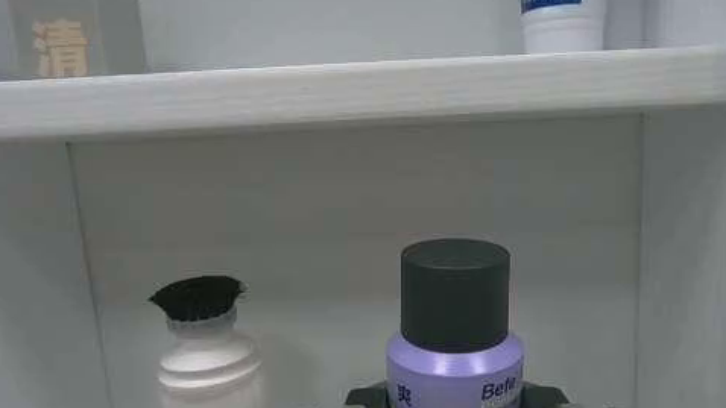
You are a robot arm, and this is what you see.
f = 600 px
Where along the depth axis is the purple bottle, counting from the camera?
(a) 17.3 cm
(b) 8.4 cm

(a)

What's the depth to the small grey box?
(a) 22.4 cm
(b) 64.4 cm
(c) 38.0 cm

(a)

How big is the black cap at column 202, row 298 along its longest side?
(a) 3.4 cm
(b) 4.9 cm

(a)

